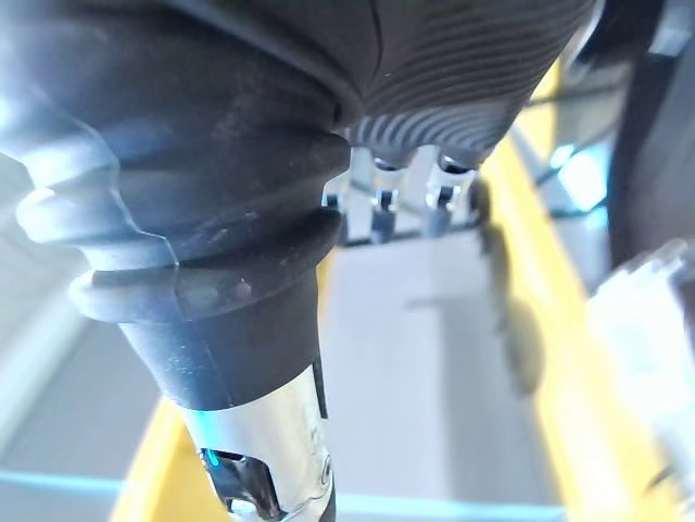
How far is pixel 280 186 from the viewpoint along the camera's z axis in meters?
0.06

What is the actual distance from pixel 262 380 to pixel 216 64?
6.7 cm

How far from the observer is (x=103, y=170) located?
0.05 meters

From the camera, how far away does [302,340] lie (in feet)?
0.27

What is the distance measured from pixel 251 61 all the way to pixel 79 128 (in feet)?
0.09

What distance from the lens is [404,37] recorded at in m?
0.06

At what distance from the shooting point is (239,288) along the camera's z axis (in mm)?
62

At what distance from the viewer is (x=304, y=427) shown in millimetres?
95

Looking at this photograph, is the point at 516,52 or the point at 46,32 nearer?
the point at 46,32

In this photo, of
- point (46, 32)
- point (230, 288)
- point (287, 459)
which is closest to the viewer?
point (46, 32)

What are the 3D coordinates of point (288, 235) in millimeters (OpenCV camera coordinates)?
(-11, -8, 68)

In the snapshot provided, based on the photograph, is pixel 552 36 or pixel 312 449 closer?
pixel 552 36

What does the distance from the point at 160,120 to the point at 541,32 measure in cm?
8.0

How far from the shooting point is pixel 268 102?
57 millimetres

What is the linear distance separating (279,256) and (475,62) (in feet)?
0.20

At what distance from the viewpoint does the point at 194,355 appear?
7.4cm

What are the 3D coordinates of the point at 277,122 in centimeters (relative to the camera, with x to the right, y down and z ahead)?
(-1.2, -2.8, 6.1)

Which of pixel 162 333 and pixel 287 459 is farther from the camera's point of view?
pixel 287 459

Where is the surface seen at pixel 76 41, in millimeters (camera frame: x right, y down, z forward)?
(-33, -29, 40)

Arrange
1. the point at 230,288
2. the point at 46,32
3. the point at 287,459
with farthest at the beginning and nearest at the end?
the point at 287,459, the point at 230,288, the point at 46,32

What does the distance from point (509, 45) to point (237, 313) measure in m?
0.09

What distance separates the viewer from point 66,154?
5.1cm
